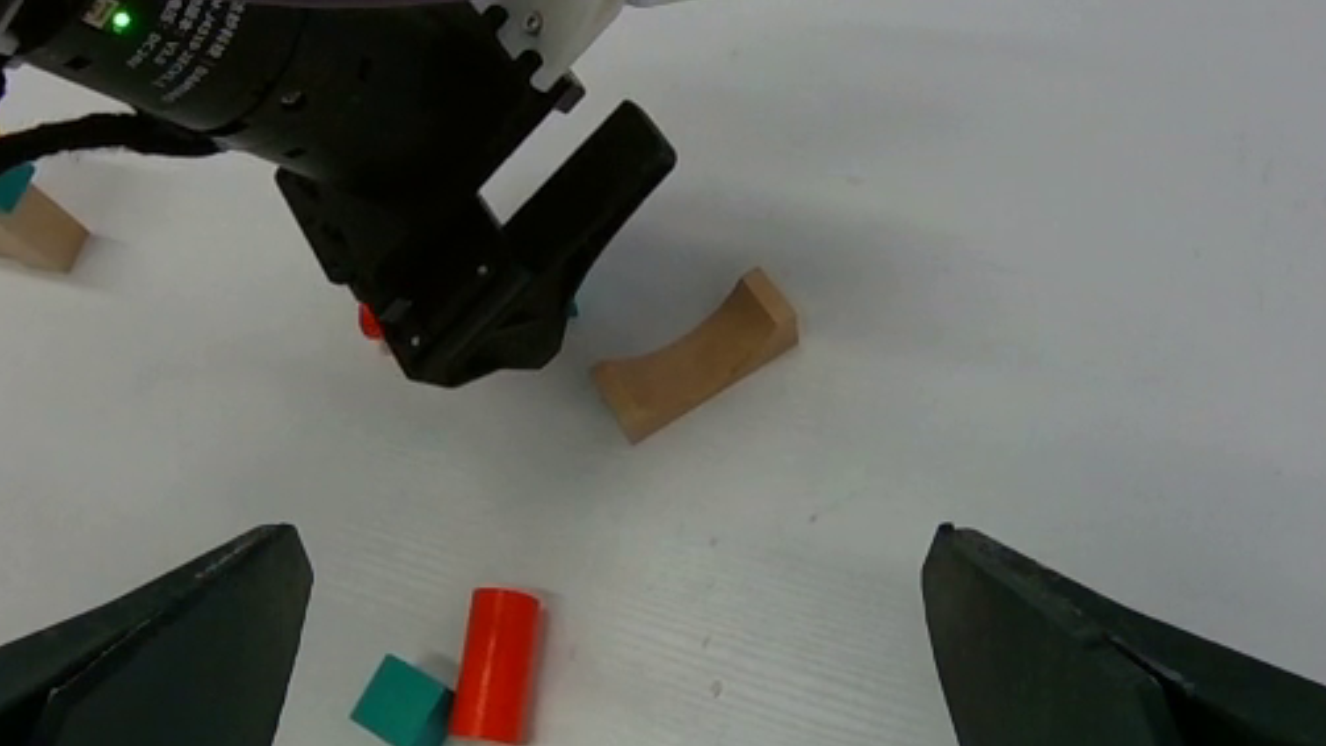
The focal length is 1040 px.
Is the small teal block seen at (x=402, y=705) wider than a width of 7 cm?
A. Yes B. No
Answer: B.
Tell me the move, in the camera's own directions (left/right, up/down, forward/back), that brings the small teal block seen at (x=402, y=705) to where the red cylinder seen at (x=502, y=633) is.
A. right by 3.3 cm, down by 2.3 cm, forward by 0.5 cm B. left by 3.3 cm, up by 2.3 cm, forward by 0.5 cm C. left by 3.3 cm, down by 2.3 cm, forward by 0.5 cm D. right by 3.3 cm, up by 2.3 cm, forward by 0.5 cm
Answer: D.
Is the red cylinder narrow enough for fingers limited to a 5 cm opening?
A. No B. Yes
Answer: B.
